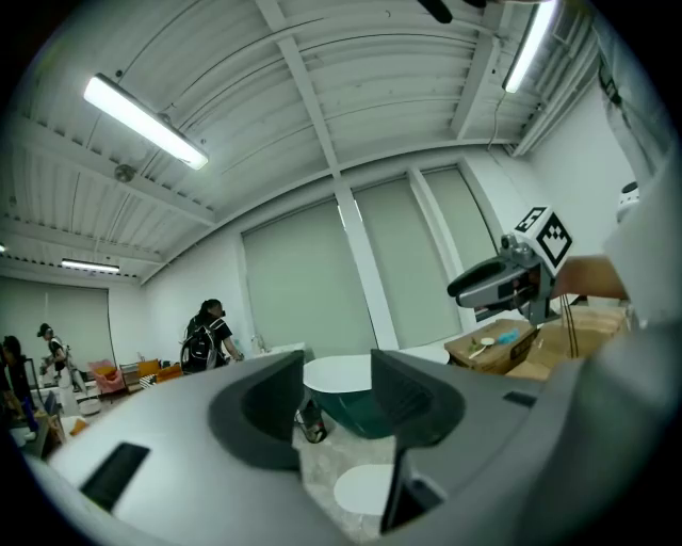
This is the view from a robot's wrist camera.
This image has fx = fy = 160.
1. From the camera's viewpoint, is the point at 265,164 closer in than the point at 198,234? (yes/no)
yes
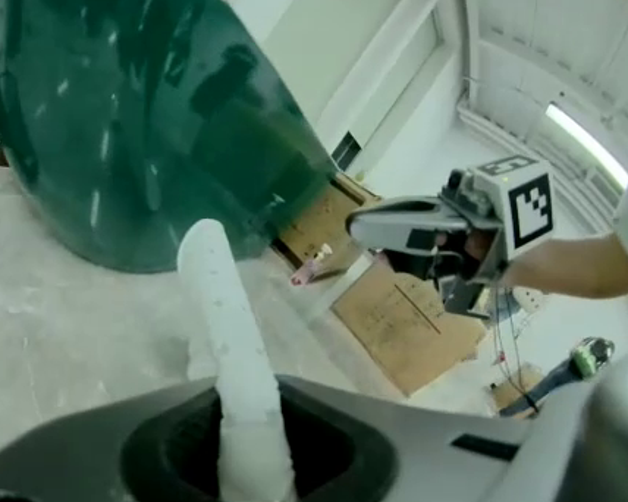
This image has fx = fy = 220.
2. From the camera's viewpoint, is the mat located at 126,96 closer in than the point at 110,248? (yes/no)
yes
